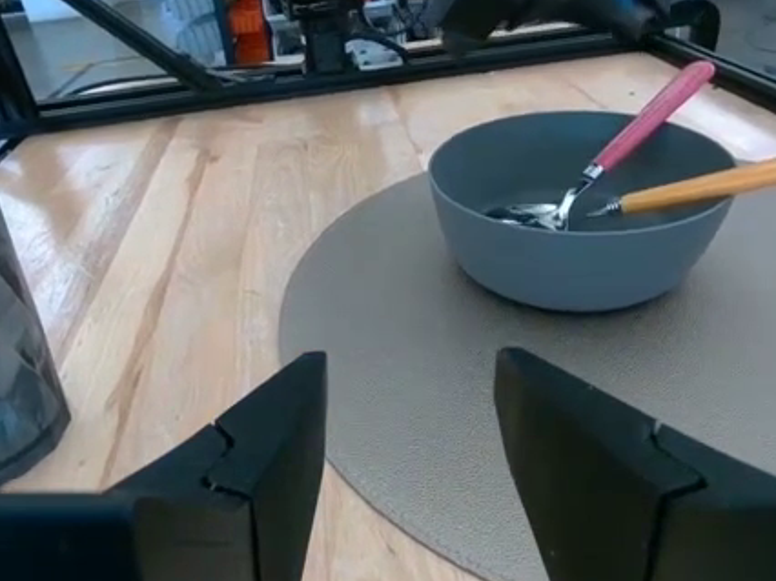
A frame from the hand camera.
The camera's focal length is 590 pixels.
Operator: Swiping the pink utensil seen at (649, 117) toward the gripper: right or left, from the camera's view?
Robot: Left.
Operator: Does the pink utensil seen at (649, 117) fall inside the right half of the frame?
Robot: Yes.
